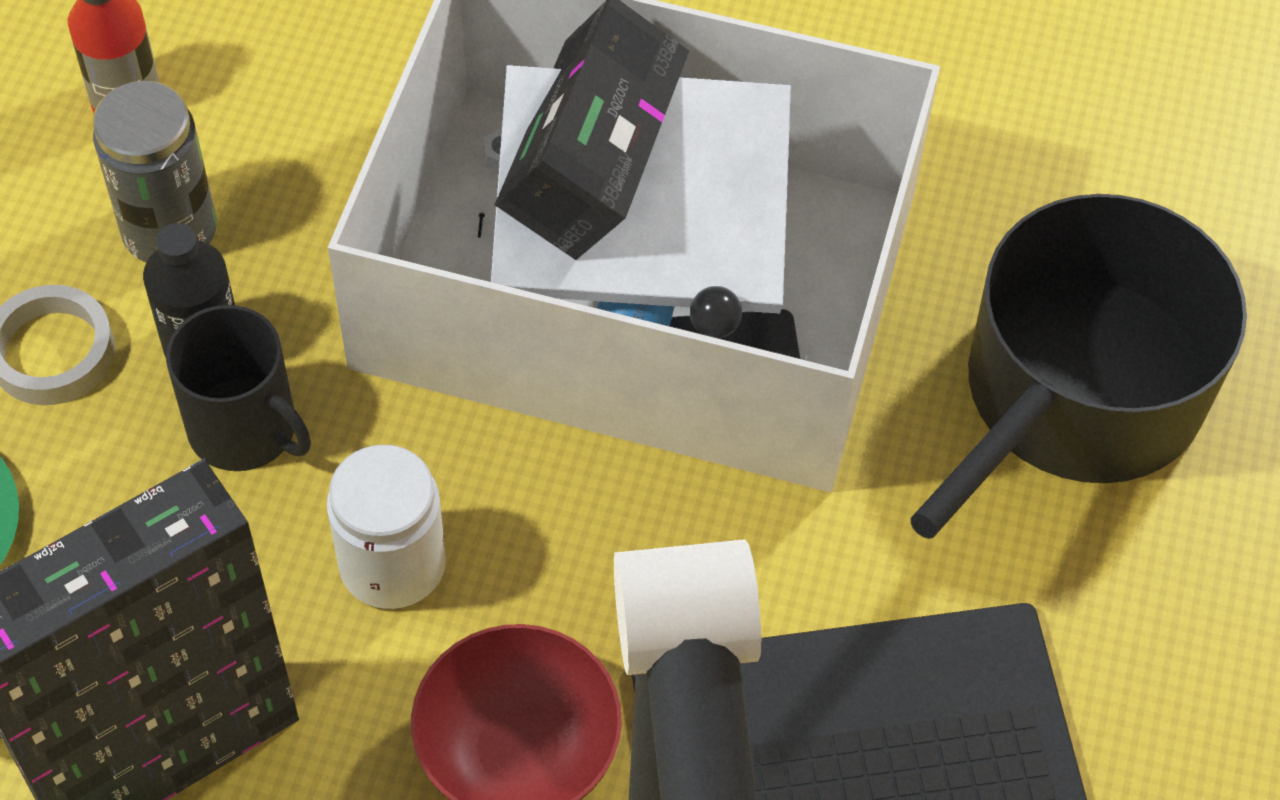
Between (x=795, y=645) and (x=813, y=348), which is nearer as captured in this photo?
(x=795, y=645)

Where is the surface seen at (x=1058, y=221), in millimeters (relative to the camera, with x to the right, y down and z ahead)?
(332, -142, 1863)

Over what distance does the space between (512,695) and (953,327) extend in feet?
1.58

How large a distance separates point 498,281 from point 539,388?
0.10 metres

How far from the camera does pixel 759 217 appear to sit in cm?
181.2

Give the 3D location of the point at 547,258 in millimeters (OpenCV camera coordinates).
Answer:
(-71, -108, 1793)

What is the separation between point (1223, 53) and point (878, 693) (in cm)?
70.9

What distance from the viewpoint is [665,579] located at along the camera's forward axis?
3.214 feet

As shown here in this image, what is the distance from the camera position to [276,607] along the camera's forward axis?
1.77 meters

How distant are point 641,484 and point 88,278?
491 mm

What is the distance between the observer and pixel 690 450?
1.84 m

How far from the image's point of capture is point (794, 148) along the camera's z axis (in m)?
1.97

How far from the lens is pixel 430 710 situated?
169.9 centimetres

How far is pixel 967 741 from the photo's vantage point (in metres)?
1.71

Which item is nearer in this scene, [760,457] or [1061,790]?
[1061,790]

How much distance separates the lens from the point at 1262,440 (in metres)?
1.87
